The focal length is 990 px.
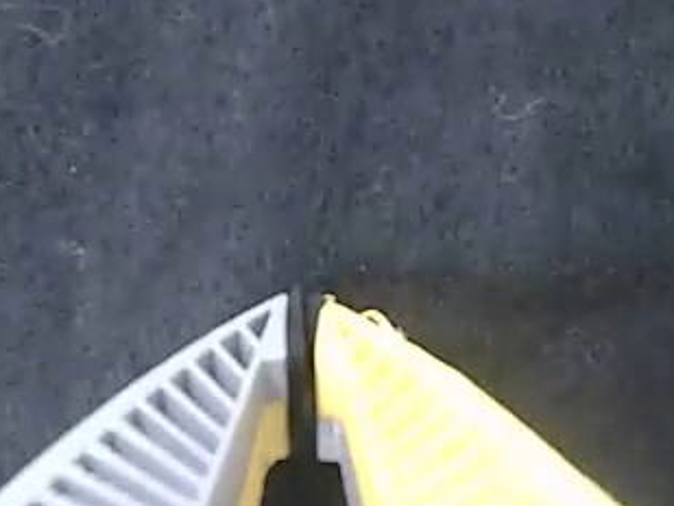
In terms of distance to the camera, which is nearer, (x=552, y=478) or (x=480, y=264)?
(x=552, y=478)

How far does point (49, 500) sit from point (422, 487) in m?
0.034

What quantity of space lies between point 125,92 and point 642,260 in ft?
0.224

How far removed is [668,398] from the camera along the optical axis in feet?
0.410

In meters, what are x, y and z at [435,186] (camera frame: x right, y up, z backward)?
(0.012, 0.008, -0.124)

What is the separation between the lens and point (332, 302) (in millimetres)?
123

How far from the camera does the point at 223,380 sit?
114 mm

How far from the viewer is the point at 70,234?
12.5cm

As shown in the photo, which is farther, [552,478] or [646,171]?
[646,171]

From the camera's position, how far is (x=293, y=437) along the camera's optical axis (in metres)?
0.125

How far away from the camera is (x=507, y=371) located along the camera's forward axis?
0.410ft

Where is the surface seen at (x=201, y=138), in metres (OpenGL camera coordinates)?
(-0.017, 0.014, -0.125)

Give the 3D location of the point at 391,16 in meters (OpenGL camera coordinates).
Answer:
(0.007, 0.030, -0.124)

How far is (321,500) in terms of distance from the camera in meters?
0.125

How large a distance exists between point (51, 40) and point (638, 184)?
7.6 cm

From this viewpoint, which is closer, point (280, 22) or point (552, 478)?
point (552, 478)

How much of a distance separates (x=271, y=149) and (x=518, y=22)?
0.035 meters

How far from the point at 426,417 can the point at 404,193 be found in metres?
0.032

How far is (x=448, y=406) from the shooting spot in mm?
104

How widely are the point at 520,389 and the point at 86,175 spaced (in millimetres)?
61

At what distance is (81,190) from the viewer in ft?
0.411
